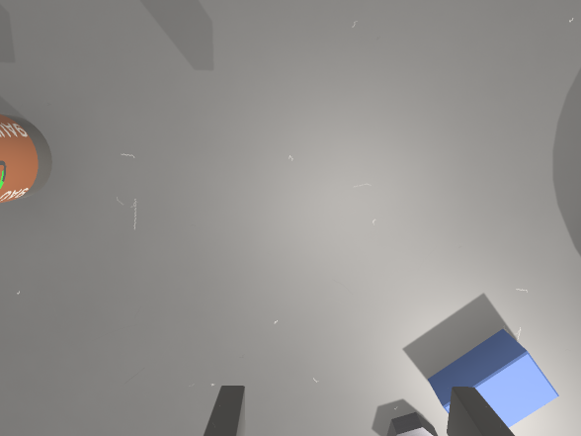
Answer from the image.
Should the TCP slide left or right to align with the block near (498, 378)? right
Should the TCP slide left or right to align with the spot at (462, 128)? right
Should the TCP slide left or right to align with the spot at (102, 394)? left
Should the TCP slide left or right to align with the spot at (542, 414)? right
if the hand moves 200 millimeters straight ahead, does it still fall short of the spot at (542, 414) no
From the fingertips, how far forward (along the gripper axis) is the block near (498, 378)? 9.9 centimeters
